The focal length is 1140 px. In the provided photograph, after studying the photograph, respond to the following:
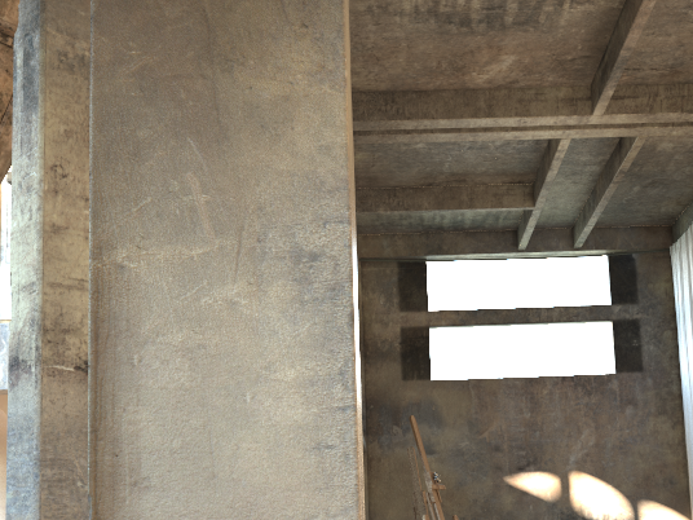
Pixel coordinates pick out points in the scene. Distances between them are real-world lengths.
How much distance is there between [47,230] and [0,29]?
2084 millimetres

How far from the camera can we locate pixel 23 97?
6363 mm

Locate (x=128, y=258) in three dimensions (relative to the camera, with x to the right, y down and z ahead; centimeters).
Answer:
(-90, 0, 486)

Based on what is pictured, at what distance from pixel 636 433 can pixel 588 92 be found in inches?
436

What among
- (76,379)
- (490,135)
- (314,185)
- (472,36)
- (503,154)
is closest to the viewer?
(314,185)

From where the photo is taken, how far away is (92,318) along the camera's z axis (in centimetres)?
480

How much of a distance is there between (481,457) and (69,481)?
22.8 metres

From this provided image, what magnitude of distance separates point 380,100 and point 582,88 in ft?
11.6

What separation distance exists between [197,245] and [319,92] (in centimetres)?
85

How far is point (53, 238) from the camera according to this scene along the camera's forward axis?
240 inches

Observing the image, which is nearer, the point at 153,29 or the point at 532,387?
the point at 153,29

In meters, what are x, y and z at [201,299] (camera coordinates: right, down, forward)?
(-0.60, 0.17, 4.80)

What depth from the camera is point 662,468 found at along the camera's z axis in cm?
2752

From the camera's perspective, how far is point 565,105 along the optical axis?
785 inches

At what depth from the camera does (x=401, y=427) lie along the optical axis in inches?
1106

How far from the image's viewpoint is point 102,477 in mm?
4635

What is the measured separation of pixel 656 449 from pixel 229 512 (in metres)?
24.8

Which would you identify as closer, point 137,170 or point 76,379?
point 137,170

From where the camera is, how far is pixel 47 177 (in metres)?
6.14

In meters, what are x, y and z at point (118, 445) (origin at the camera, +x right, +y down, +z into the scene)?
(-0.92, 0.76, 4.67)

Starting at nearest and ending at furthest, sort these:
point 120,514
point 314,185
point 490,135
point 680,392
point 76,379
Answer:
point 120,514
point 314,185
point 76,379
point 490,135
point 680,392

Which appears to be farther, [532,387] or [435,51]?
[532,387]

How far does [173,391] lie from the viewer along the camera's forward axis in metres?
4.71
